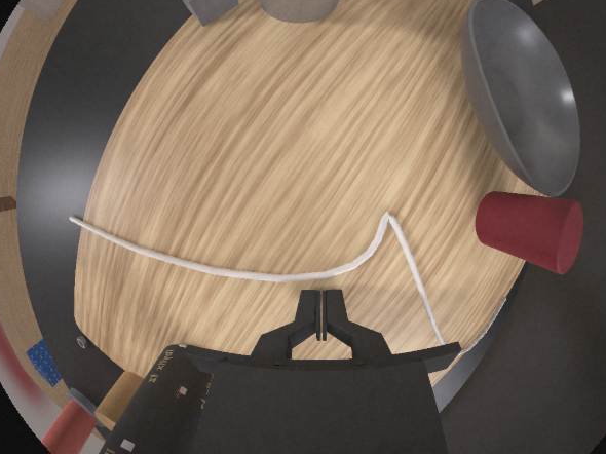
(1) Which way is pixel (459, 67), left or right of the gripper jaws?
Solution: Right.
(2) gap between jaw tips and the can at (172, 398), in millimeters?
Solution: ~118 millimetres.
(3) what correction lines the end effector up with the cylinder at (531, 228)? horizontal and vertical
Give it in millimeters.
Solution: Right by 120 millimetres; up by 57 millimetres.
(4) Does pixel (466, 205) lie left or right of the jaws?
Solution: Right.
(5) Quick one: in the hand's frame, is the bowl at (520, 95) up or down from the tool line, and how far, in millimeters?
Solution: Up by 143 millimetres.
